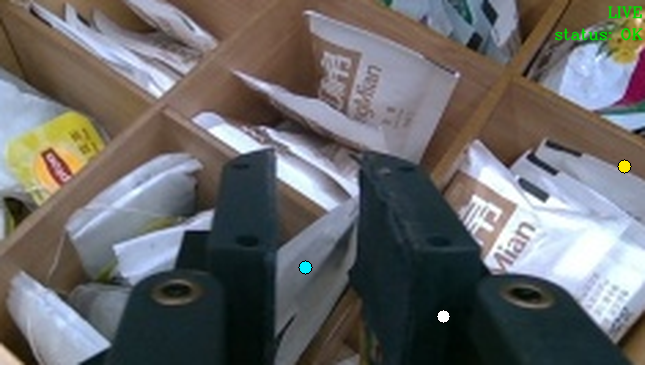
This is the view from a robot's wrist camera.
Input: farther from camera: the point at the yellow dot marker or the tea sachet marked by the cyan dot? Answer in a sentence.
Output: The point at the yellow dot marker is farther.
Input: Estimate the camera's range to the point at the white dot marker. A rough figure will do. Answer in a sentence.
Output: I'd say 81mm.
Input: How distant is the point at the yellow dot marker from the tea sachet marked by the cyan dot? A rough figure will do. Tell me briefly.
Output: About 111mm apart.
